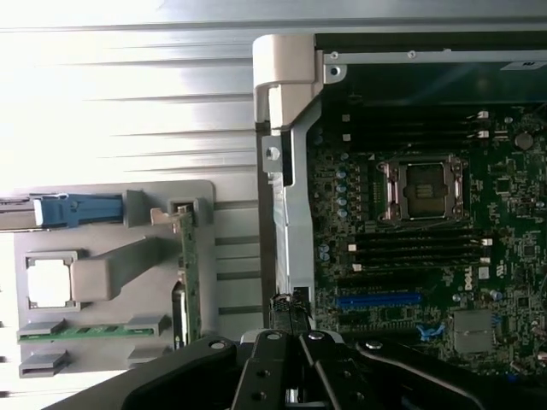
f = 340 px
Carrying the silver bracket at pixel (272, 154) to the processor socket means a horizontal move to the right in the frame.
the processor socket is the destination; in depth from the camera, the silver bracket goes farther
